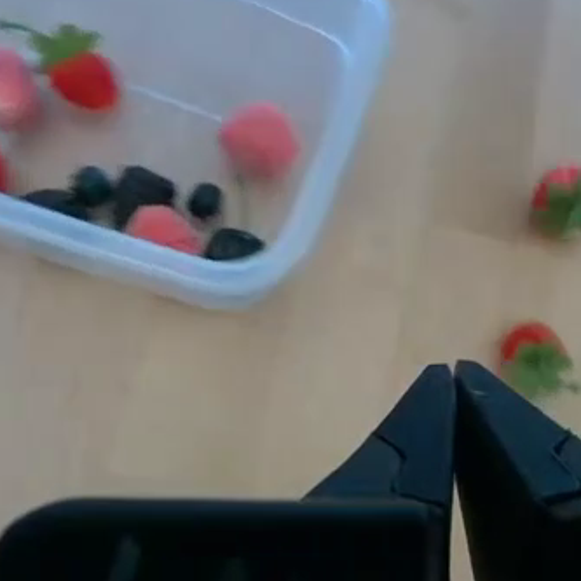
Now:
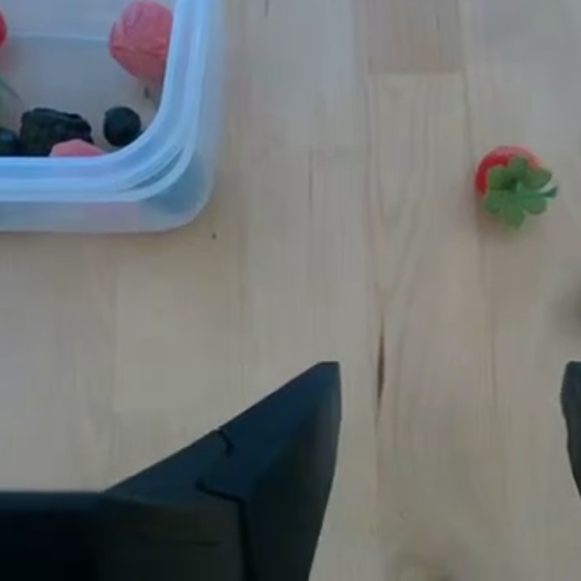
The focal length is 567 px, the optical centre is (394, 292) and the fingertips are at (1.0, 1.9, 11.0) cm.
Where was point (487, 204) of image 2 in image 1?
[511, 371]
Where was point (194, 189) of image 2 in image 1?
[259, 293]
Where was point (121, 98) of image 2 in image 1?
[213, 175]
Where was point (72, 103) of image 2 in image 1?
[165, 167]
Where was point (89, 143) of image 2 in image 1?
[172, 210]
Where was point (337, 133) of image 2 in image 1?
[398, 266]
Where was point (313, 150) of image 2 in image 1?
[372, 272]
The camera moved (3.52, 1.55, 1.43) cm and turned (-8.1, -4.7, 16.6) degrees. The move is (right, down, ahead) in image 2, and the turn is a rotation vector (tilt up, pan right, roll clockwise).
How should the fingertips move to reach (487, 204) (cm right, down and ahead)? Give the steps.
In image 1: (511, 371)
Lens distortion: small
Corrected for the turn = (511, 371) rotated by (8.1, 4.7, -16.6) degrees = (566, 248)
Disparity in x = 566 − 487 = 79 px
Pixels from centre = 566 − 394 = 172 px
Depth = (focal length × move right − pixels from centre × move ahead) / disparity = (567 × 3.52 − 172 × 1.43) / 79 = (1995.84 − 245.96) / 79 = 1749.88 / 79 = 22.2 cm
Right of the camera = (x − centre x) × depth / focal length = (487 − 394) × 22.2 / 567 = 3.6 cm
Down from the camera = (y − centre y) × depth / focal length = (204 − 292) × 22.2 / 567 = -3.4 cm
Offset = (right, down, depth) − fingertips = (3.6, -3.4, 22.2) − (1.0, 1.9, 11.0) = (2.6, -5.3, 11.2) cm
Is that point where the fingertips would close? no
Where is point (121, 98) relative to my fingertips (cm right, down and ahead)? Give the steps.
In image 1: (213, 175)
Lens distortion: small
Corrected for the turn = (213, 175) rotated by (8.1, 4.7, -16.6) degrees = (220, 145)
Disparity in x = 220 − 121 = 99 px
Pixels from centre = 220 − 394 = -174 px
Depth = (focal length × move right − pixels from centre × move ahead) / disparity = (567 × 3.52 − (-174) × 1.43) / 99 = (1995.84 − (-248.82)) / 99 = 2244.66 / 99 = 22.7 cm
Right of the camera ≈ -11.0 cm
Down from the camera ≈ -7.9 cm
Offset = (right, down, depth) − fingertips = (-11.0, -7.9, 22.7) − (1.0, 1.9, 11.0) = (-12.0, -9.8, 11.7) cm
Is that point where the fingertips would close? no
